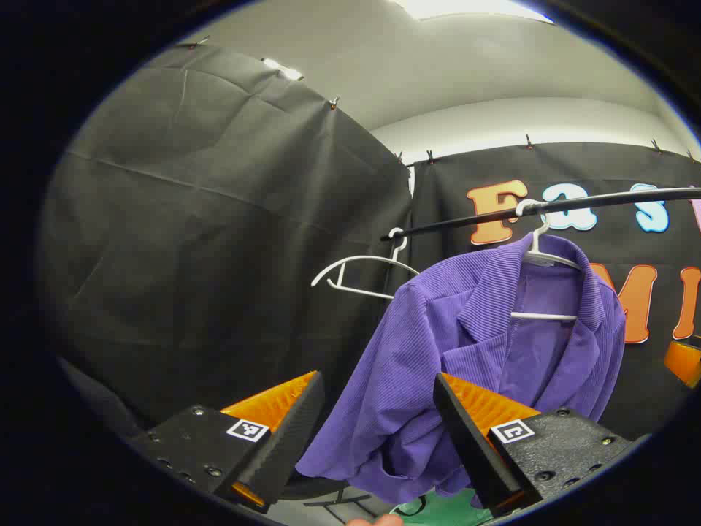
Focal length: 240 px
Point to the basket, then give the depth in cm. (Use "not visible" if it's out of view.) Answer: not visible
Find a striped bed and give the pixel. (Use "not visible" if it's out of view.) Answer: not visible
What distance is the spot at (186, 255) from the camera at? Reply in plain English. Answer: 43.7 cm, roughly.
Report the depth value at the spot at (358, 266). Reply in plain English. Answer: It's roughly 88.7 cm from the lens.
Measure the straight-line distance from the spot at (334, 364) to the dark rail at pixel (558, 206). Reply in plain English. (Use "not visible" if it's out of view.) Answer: Looks like 83.1 cm.
